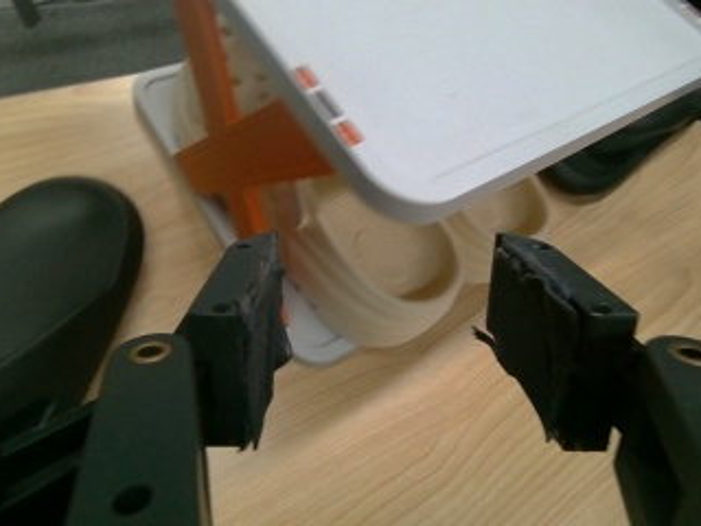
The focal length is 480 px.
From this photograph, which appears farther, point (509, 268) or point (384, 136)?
point (384, 136)

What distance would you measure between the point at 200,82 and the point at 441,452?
0.242 meters

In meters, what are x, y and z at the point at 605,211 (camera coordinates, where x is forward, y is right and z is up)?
(0.426, 0.227, 0.046)

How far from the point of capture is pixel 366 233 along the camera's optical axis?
11.89 inches

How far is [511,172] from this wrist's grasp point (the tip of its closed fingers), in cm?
8.1

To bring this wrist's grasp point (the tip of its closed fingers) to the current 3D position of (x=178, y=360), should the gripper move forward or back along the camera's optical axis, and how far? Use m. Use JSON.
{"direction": "back", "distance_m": 0.043}

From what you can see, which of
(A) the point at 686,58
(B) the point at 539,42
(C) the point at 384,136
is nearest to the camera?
(C) the point at 384,136

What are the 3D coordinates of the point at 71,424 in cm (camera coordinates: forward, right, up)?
(6.5, -3.9, -2.3)

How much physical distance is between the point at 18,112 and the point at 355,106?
28.7 centimetres

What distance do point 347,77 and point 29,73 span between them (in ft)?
4.083

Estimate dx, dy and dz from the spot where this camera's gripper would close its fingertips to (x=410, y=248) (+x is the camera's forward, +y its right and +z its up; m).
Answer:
(0.182, 0.030, 0.011)

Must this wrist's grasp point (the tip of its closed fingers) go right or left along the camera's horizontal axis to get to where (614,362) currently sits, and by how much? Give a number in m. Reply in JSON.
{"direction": "right", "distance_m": 0.034}

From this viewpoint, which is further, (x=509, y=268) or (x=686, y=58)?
(x=686, y=58)

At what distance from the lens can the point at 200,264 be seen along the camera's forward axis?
303mm

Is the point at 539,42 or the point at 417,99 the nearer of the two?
the point at 417,99

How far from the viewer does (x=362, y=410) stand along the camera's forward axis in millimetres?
283

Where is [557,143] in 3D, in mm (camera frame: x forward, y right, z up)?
(178, 77, 44)

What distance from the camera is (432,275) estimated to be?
27.8cm

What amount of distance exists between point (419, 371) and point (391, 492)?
0.074 m

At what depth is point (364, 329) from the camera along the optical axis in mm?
270

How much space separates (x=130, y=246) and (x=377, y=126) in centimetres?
17.9

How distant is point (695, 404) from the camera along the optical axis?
60 mm

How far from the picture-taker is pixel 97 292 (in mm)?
249

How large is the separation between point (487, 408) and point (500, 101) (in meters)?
0.198

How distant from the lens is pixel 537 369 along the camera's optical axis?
8.7 cm

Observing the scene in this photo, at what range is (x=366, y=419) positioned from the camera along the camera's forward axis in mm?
281

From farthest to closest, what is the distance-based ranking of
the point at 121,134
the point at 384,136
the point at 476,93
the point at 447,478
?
the point at 121,134, the point at 447,478, the point at 476,93, the point at 384,136
